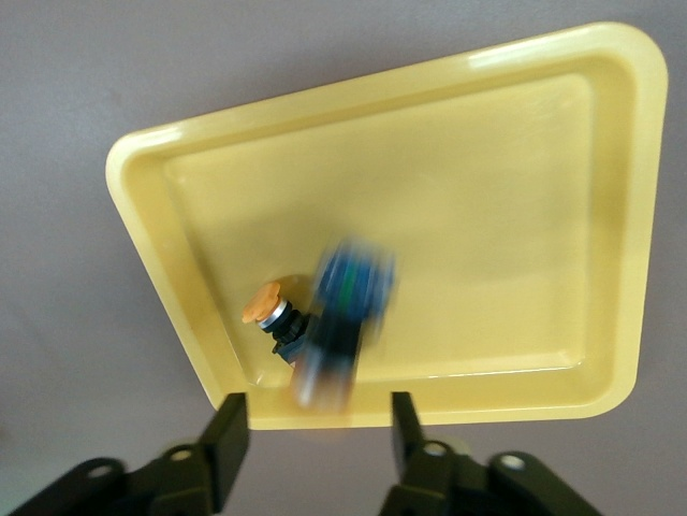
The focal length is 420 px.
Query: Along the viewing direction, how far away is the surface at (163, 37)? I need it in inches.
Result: 10.0
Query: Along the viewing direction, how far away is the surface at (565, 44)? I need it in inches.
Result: 8.0
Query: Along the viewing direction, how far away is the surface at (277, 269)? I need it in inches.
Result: 12.6
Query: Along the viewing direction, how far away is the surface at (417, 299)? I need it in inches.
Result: 12.3
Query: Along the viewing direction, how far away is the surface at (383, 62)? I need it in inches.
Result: 9.5
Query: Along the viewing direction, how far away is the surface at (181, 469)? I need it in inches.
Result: 4.2
